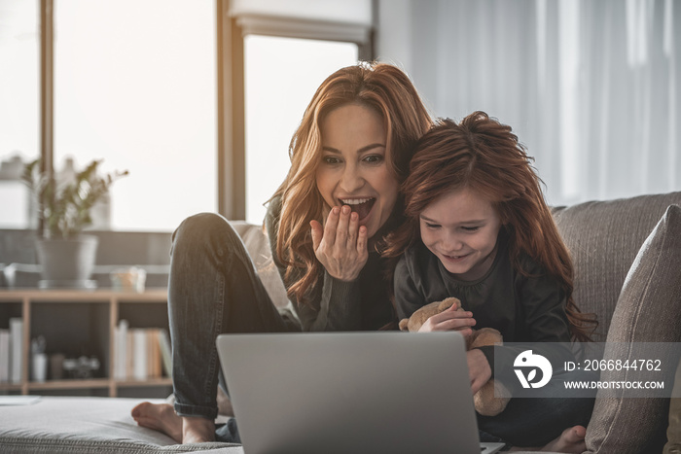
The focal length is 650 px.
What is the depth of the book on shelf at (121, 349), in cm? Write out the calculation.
Opposite edges: (121, 320), (120, 379)
True size ≈ 25.8 cm
Size in pixels = √((121 - 120)² + (379 - 320)²) = 59 px
Depth = focal length · true size / size in pixels = 650 · 25.8 / 59 = 284.2 cm
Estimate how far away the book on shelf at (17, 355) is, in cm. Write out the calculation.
Opposite edges: (16, 318), (16, 383)
True size ≈ 27.1 cm
Size in pixels = 383 - 318 = 65 px
Depth = focal length · true size / size in pixels = 650 · 27.1 / 65 = 271.0 cm
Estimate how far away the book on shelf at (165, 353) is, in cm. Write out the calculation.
Opposite edges: (161, 328), (171, 377)
True size ≈ 22.1 cm
Size in pixels = √((171 - 161)² + (377 - 328)²) = 50 px
Depth = focal length · true size / size in pixels = 650 · 22.1 / 50 = 287.3 cm
